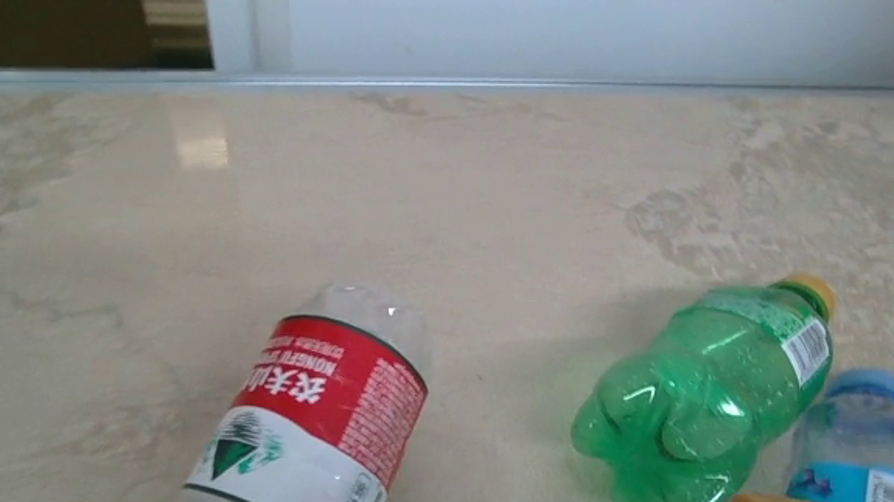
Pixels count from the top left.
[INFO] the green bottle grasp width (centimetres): 6.0
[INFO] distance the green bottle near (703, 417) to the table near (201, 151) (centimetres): 31.2
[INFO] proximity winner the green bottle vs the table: green bottle
